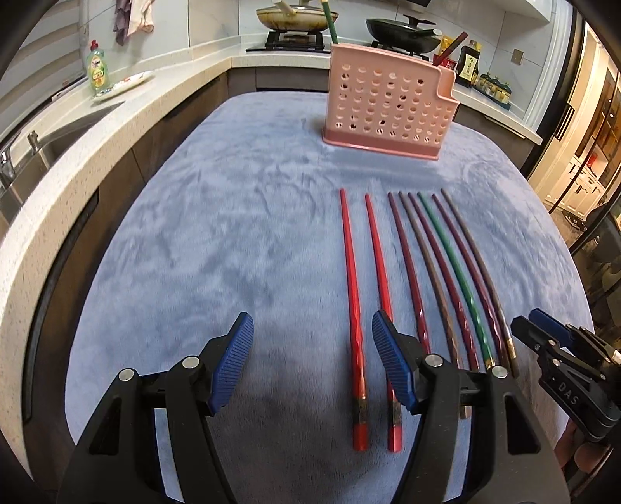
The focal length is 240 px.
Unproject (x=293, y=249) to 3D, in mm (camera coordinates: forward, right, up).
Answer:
(201, -15, 1)

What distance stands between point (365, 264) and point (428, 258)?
0.204 ft

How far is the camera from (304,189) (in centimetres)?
24.7

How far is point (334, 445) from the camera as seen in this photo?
11.4 cm

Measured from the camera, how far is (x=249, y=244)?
0.658 feet

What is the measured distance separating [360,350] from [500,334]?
5.49 inches

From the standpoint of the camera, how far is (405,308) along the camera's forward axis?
0.175 m

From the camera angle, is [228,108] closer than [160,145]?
No

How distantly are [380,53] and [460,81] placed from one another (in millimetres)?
1002

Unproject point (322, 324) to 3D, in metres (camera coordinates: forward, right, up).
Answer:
(0.165, 0.008, -0.052)

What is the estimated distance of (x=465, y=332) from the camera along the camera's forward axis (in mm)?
160

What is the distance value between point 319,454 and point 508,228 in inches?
13.18

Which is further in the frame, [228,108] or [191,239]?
[228,108]

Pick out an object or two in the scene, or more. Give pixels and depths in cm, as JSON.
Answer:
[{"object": "pink holder", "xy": [388, 108], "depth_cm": 25.4}, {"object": "table", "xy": [232, 232], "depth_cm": 20.7}]

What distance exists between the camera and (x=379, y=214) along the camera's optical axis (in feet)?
0.765

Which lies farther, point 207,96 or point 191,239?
point 207,96

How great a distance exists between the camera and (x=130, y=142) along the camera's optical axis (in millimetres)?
241

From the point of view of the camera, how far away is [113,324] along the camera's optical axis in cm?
14.3
